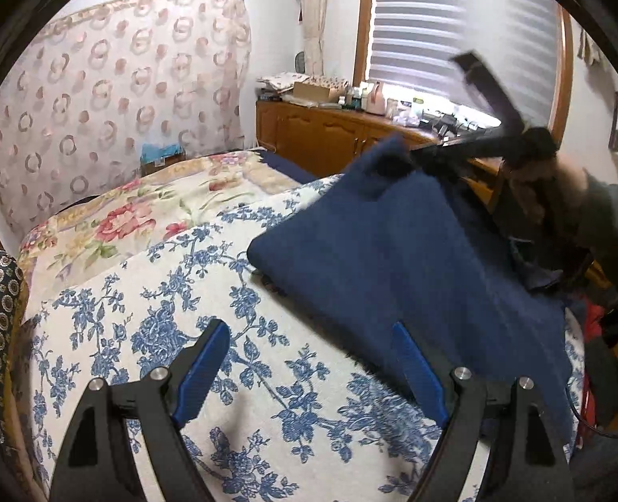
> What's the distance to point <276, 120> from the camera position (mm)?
1793
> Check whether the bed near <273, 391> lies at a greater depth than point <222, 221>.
no
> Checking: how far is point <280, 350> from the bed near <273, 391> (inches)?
1.2
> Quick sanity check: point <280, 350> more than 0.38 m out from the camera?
no
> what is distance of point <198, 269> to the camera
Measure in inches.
8.6
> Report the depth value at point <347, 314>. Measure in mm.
168
